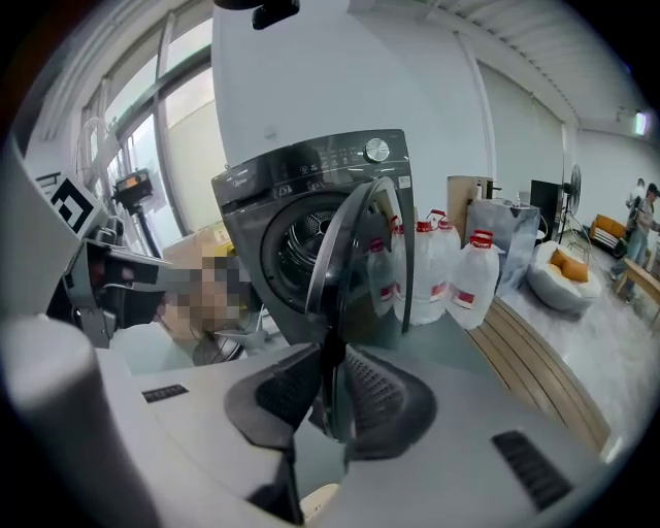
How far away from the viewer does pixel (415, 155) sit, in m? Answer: I'd estimate 1.017m.
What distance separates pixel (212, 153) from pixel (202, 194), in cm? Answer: That's roughly 44.9cm.
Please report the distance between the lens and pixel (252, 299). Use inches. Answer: Pixel (252, 299) sits about 46.4in away.
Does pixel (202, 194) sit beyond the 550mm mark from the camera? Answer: Yes.
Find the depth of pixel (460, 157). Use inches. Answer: Somewhere near 39.7in.
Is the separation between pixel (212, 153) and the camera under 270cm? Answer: Yes.
